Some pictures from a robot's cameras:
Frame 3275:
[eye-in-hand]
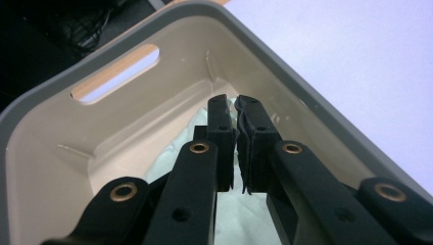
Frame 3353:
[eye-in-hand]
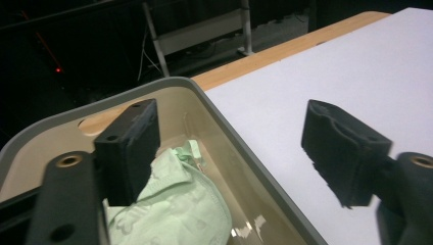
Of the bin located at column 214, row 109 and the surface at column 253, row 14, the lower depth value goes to the bin located at column 214, row 109.
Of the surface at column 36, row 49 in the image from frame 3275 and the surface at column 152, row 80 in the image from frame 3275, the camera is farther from the surface at column 36, row 49 in the image from frame 3275.
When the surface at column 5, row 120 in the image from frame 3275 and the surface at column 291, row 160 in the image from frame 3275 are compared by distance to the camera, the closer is the surface at column 291, row 160 in the image from frame 3275.
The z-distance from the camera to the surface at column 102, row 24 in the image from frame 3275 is 146 cm.
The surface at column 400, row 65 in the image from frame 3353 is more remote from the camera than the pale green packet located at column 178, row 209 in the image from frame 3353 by 16 cm.
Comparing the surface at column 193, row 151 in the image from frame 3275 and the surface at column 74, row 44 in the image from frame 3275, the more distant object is the surface at column 74, row 44 in the image from frame 3275.
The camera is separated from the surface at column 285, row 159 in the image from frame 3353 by 26 cm.
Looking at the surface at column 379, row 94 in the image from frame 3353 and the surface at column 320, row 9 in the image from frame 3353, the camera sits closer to the surface at column 379, row 94 in the image from frame 3353.
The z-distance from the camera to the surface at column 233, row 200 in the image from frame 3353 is 22 cm.
